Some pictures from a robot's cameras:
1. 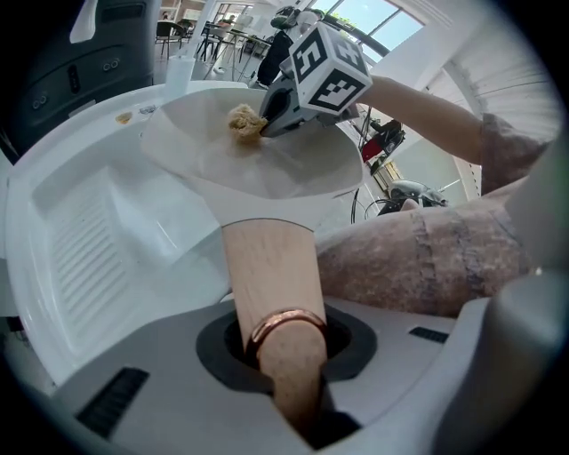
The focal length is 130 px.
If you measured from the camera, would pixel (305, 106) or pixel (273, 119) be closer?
That's pixel (305, 106).
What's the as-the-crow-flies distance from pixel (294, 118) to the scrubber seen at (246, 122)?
It's about 87 millimeters.
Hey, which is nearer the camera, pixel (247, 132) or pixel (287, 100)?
pixel (287, 100)
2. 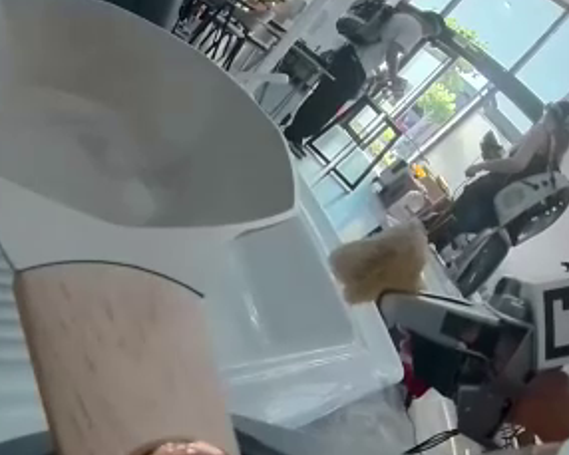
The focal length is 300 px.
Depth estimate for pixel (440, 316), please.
Maybe 253 millimeters.
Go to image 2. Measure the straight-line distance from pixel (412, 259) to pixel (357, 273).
Roughly 51 millimeters.
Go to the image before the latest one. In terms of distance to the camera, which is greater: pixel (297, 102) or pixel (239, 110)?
It's pixel (239, 110).
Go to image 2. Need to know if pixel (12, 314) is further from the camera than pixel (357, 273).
no
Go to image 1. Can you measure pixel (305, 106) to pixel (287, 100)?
Roughly 92 millimeters in a straight line.
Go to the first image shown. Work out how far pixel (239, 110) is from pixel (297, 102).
Straight line: 101 millimeters.
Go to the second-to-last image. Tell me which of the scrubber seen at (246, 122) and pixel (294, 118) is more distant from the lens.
The more distant is the scrubber seen at (246, 122).
